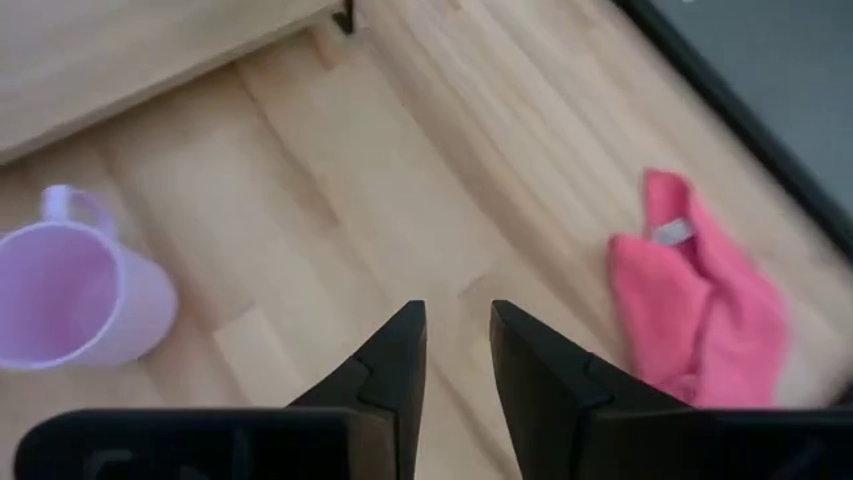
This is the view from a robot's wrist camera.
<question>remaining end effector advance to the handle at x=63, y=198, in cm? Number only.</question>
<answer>17.4</answer>
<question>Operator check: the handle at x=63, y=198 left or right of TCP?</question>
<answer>left</answer>
